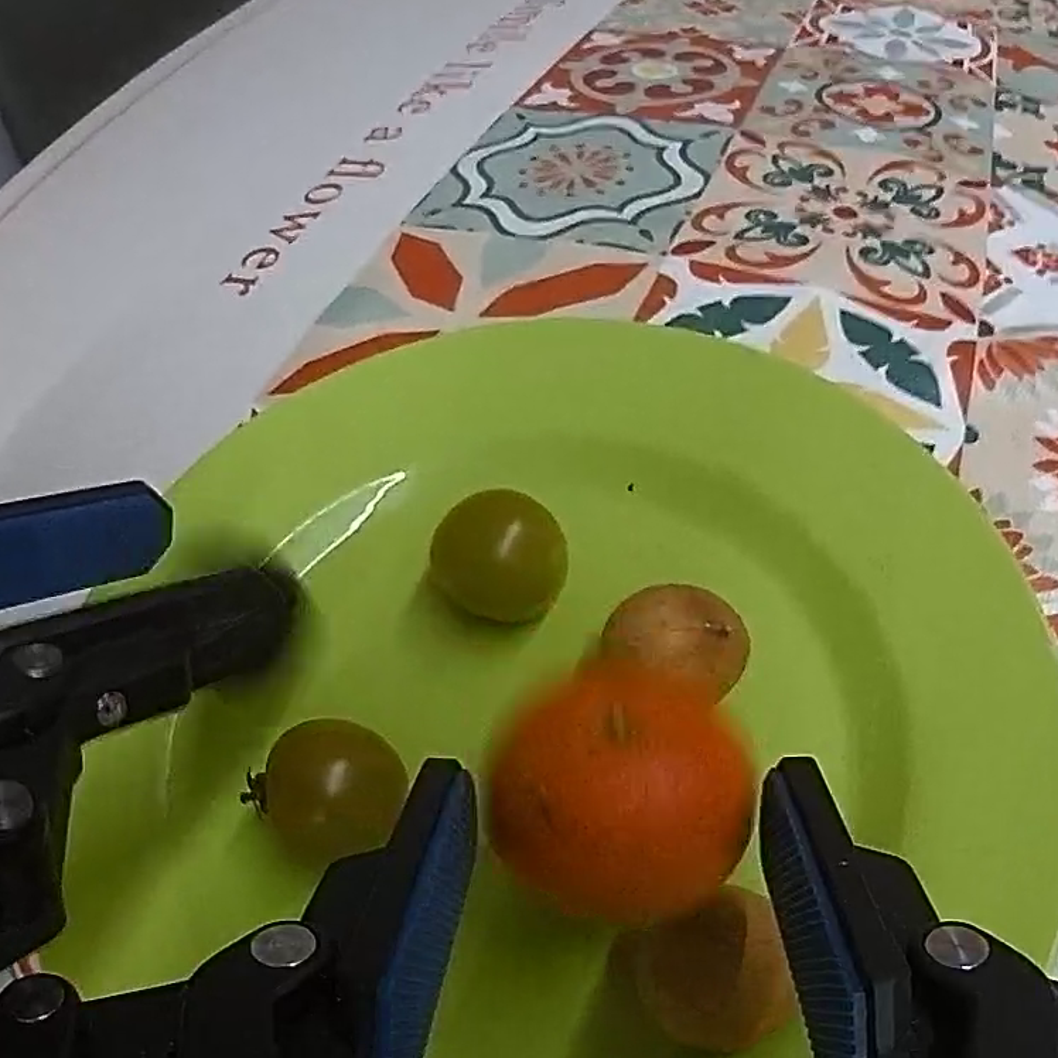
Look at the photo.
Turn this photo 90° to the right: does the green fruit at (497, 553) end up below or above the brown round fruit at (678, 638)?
above
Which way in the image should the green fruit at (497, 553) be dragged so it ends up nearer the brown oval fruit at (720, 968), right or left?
right
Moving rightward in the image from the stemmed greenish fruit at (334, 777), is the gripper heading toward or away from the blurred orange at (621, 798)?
toward
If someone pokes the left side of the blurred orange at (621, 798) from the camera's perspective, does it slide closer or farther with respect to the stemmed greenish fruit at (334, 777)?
farther
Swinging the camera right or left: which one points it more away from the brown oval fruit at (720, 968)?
left
